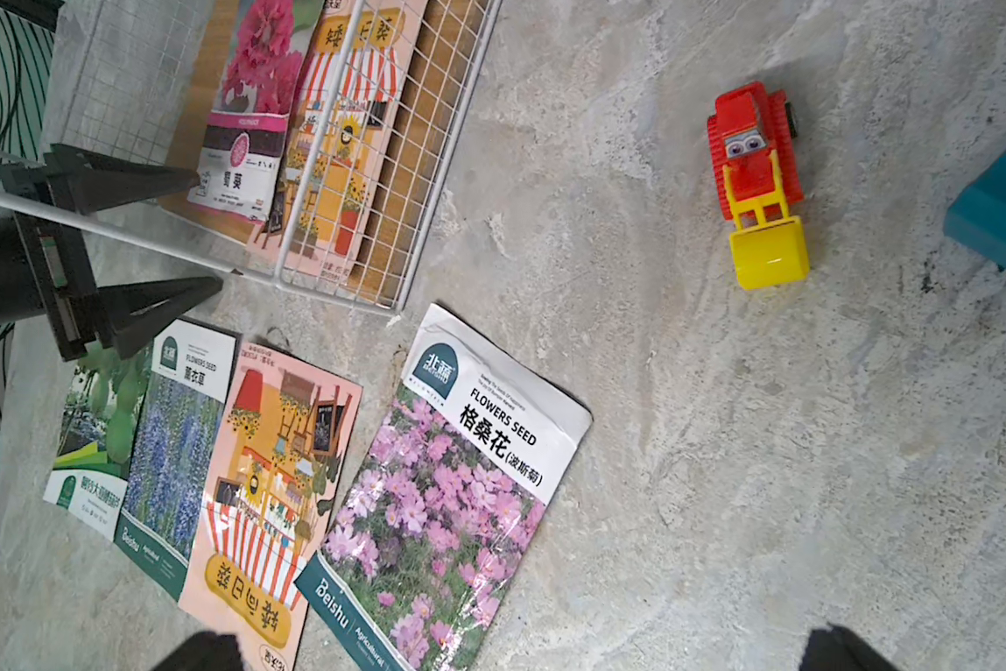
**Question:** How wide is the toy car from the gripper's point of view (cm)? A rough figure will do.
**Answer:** 3

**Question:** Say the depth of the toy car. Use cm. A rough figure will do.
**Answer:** 22

